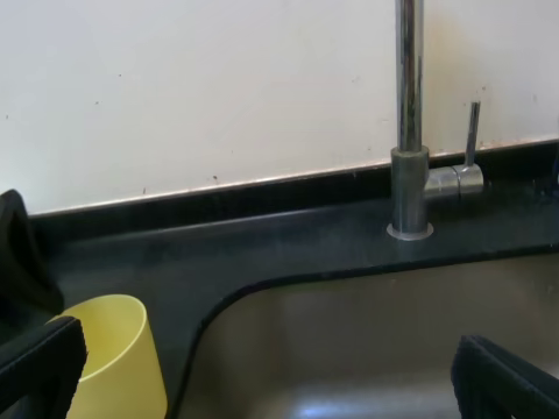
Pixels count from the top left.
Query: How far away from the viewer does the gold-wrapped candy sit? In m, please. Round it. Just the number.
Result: no gold-wrapped candy in view
